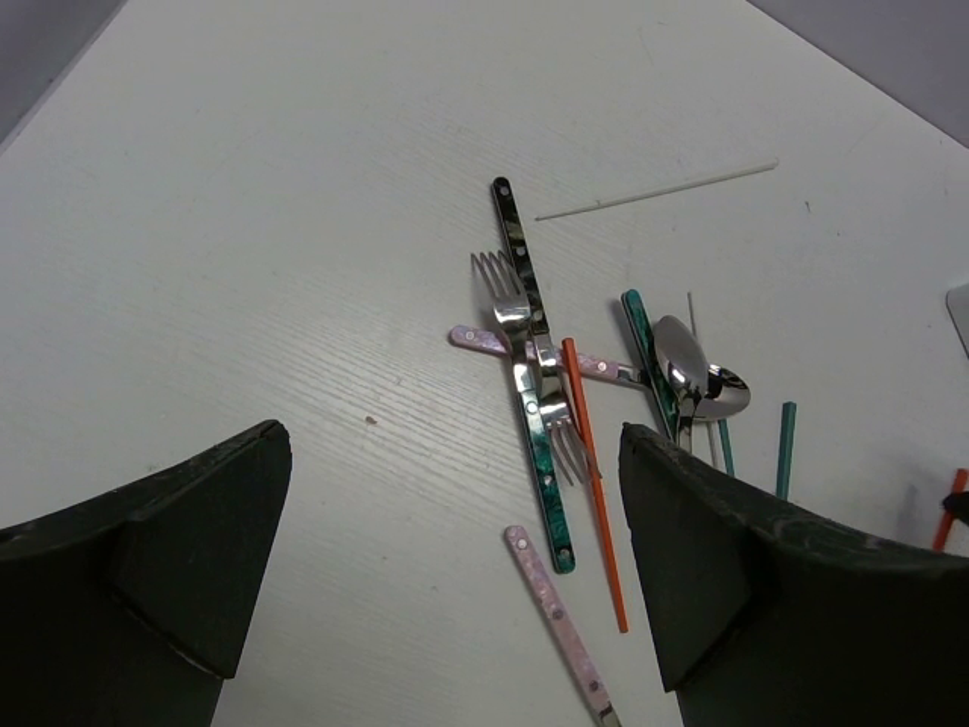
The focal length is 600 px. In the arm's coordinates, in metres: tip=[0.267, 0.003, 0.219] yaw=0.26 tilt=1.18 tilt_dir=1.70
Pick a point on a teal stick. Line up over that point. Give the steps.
Teal stick: pixel (789, 412)
Spot straight below the gripper: (351, 491)
Offset right in the image: about 0.315 m
Offset up in the image: about 0.065 m
Image right, in the arm's axes = (cos(yaw), sin(yaw)) = (cos(0.26), sin(0.26)) = (0.966, 0.257)
Image up, in the arm's axes = (-sin(yaw), cos(yaw)) = (-0.257, 0.966)
Move = offset right * image right + offset up * image up = 0.315 * (0.966, 0.257) + 0.065 * (-0.257, 0.966) = (0.288, 0.144) m
Target = tip + move = (0.267, 0.003) + (0.288, 0.144) = (0.555, 0.147) m
Distance to move = sqrt(0.288^2 + 0.144^2) = 0.322 m
Lined up before moving (within 0.02 m)? 0.322 >= 0.02, so no
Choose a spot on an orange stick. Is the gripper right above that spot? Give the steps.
Orange stick: pixel (570, 356)
Spot straight below the gripper: (351, 491)
Offset right in the image: about 0.132 m
Offset up in the image: about 0.088 m
Image right, in the arm's axes = (cos(yaw), sin(yaw)) = (cos(0.26), sin(0.26)) = (0.966, 0.257)
Image up, in the arm's axes = (-sin(yaw), cos(yaw)) = (-0.257, 0.966)
Move = offset right * image right + offset up * image up = 0.132 * (0.966, 0.257) + 0.088 * (-0.257, 0.966) = (0.105, 0.119) m
Target = tip + move = (0.267, 0.003) + (0.105, 0.119) = (0.372, 0.122) m
Distance to move = sqrt(0.105^2 + 0.119^2) = 0.159 m
Lined up (within 0.02 m)? 0.159 >= 0.02, so no
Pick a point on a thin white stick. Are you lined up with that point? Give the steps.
Thin white stick: pixel (704, 180)
Spot straight below the gripper: (351, 491)
Offset right in the image: about 0.258 m
Offset up in the image: about 0.246 m
Image right, in the arm's axes = (cos(yaw), sin(yaw)) = (cos(0.26), sin(0.26)) = (0.966, 0.257)
Image up, in the arm's axes = (-sin(yaw), cos(yaw)) = (-0.257, 0.966)
Move = offset right * image right + offset up * image up = 0.258 * (0.966, 0.257) + 0.246 * (-0.257, 0.966) = (0.186, 0.304) m
Target = tip + move = (0.267, 0.003) + (0.186, 0.304) = (0.453, 0.307) m
Distance to move = sqrt(0.186^2 + 0.304^2) = 0.356 m
Lined up (within 0.02 m)? 0.356 >= 0.02, so no
